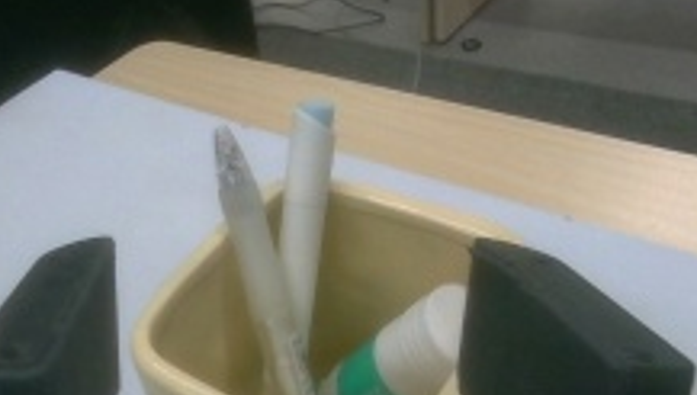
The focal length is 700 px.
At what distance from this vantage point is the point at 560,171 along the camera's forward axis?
411 millimetres

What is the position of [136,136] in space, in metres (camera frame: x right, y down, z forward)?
(-0.139, -0.040, 0.446)

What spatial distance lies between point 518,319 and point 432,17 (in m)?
1.74

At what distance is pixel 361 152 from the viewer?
0.44 m

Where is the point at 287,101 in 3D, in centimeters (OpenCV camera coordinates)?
(-4.4, -6.8, 49.8)

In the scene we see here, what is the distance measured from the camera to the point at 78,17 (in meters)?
1.13

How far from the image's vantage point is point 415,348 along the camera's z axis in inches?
7.29

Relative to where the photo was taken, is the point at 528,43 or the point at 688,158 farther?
the point at 528,43

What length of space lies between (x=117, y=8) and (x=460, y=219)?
1197 millimetres

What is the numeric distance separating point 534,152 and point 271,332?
27.0 cm

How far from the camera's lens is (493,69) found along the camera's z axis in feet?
5.60

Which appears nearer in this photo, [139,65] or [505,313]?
[505,313]

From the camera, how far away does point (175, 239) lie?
0.36 meters

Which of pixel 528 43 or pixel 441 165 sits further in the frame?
pixel 528 43

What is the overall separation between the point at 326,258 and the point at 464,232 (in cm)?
5.1

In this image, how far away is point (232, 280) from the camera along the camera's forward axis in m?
0.20

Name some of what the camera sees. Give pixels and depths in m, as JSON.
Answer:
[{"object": "white tube-like marker", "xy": [303, 207], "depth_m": 0.198}, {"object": "white cap", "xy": [383, 367], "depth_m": 0.196}, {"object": "thin whitish pen", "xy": [258, 277], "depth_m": 0.191}]

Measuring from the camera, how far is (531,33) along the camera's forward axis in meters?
1.81
